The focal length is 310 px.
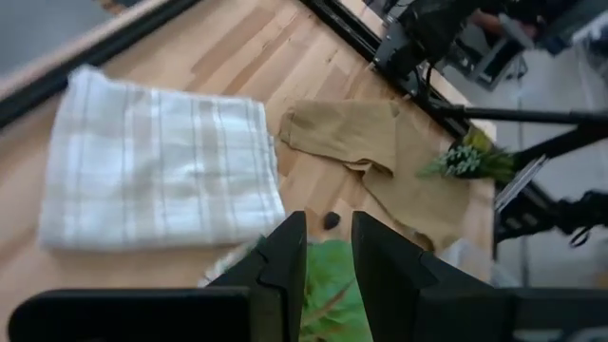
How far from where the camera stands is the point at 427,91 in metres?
0.707

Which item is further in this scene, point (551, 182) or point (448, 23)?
point (551, 182)

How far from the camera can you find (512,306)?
0.037 meters

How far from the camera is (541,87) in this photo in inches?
148.00

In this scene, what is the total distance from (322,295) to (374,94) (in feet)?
1.649

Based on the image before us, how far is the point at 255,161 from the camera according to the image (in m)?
0.410

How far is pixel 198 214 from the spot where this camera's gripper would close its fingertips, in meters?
0.272

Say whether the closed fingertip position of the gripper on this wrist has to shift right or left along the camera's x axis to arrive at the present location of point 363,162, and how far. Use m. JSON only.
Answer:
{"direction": "right", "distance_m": 0.090}

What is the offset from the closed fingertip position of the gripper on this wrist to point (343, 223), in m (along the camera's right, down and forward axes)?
(0.047, 0.057, 0.363)

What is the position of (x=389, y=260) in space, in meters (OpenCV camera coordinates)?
(0.020, 0.021, 0.073)

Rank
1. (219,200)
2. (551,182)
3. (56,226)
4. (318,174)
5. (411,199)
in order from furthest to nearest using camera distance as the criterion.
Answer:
(551,182)
(411,199)
(318,174)
(219,200)
(56,226)

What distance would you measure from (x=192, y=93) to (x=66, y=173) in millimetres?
169

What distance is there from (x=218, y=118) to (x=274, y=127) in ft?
0.325

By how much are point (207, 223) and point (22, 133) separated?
0.208 metres

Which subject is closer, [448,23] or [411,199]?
[411,199]

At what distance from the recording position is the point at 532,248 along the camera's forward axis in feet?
7.972

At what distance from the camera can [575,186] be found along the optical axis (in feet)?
9.514

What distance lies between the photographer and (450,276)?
0.206 feet

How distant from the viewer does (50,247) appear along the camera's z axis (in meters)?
0.286

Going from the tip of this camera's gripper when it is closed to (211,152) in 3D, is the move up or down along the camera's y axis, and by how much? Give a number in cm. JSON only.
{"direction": "up", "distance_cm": 4.6}

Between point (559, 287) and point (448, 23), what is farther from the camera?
point (559, 287)

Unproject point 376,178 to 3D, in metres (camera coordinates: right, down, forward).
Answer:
(0.125, 0.008, 0.544)

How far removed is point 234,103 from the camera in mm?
432

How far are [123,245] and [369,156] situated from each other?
1.275ft

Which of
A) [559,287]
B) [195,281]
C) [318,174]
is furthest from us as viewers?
[559,287]

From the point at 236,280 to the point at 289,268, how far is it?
0.46 inches

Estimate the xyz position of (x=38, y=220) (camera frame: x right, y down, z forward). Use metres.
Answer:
(-0.255, 0.045, 0.291)
